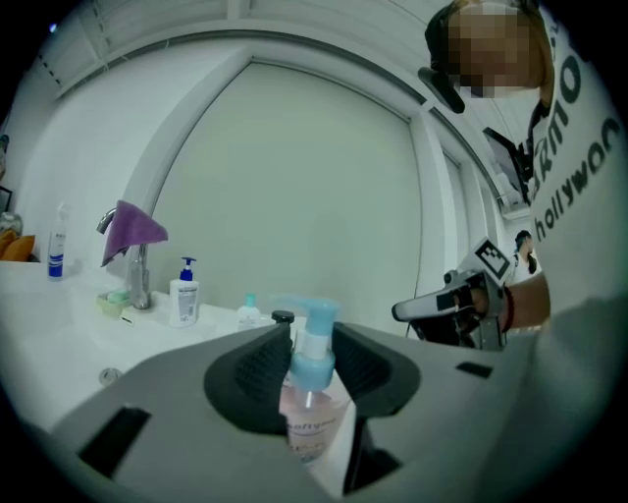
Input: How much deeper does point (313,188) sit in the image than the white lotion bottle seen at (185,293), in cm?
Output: The gap is 42.8cm.
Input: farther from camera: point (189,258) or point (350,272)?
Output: Point (350,272) is the more distant one.
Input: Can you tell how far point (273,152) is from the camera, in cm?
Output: Estimated at 66.0cm.
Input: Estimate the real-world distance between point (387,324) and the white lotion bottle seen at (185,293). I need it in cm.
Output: Roughly 95.6cm in a straight line.
